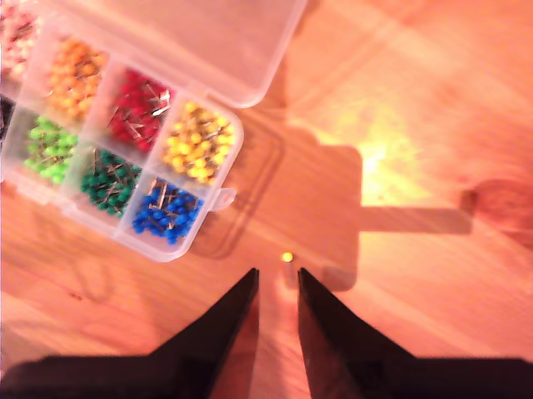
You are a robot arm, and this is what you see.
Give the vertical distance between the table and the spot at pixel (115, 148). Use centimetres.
1.6

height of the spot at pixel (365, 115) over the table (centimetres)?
0.0

